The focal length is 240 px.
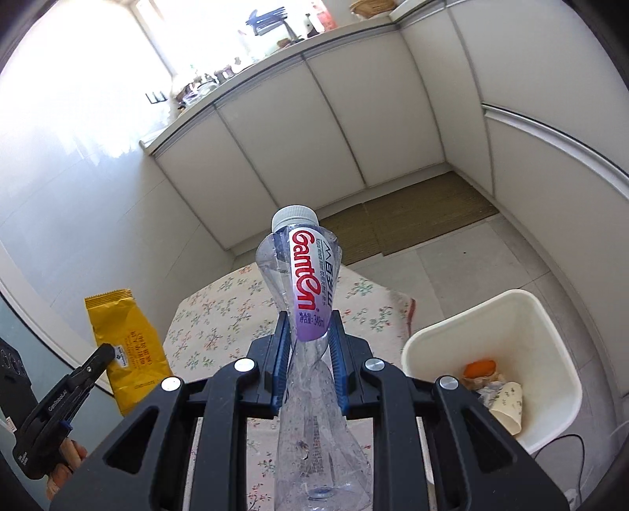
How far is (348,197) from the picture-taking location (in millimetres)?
1087

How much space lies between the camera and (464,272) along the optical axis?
61.3 centimetres

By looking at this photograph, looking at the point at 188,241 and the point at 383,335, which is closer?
the point at 383,335

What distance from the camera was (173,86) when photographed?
111.3 centimetres

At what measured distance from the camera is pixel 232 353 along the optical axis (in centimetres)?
44.9

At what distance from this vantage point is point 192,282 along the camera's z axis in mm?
982

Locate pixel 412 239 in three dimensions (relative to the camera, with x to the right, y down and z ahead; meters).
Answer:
(0.368, -0.072, 0.809)

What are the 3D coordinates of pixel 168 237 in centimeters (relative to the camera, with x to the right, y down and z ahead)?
(-61.2, -10.0, 92.3)

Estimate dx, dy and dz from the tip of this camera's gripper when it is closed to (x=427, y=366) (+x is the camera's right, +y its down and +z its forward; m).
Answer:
(0.189, 0.134, 0.201)

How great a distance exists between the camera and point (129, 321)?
0.655 ft

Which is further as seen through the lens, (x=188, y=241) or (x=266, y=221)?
(x=266, y=221)

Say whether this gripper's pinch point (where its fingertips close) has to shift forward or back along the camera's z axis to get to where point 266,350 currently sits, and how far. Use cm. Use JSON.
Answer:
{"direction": "back", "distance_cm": 4.2}

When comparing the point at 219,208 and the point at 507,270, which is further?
the point at 219,208

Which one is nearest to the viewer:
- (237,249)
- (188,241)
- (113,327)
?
(113,327)

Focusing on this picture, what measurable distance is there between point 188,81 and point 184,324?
154.5 cm

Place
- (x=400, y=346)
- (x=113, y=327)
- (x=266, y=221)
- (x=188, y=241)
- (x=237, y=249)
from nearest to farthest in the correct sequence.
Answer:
(x=113, y=327) → (x=400, y=346) → (x=188, y=241) → (x=266, y=221) → (x=237, y=249)

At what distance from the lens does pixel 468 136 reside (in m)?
0.616

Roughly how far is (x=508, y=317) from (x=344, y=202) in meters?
0.918

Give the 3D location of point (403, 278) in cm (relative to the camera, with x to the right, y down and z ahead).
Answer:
(29.4, 5.7, 72.0)

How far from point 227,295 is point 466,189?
98.8 cm

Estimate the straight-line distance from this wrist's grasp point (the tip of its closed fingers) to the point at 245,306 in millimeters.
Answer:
423

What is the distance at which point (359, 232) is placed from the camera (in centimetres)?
98.5

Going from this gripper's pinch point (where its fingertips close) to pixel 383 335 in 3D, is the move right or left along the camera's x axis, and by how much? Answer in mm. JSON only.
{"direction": "right", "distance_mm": 107}

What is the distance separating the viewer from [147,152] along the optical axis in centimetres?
87.8

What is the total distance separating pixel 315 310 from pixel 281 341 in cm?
2.2

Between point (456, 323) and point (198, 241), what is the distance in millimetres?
1124

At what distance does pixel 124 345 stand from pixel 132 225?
78.0 centimetres
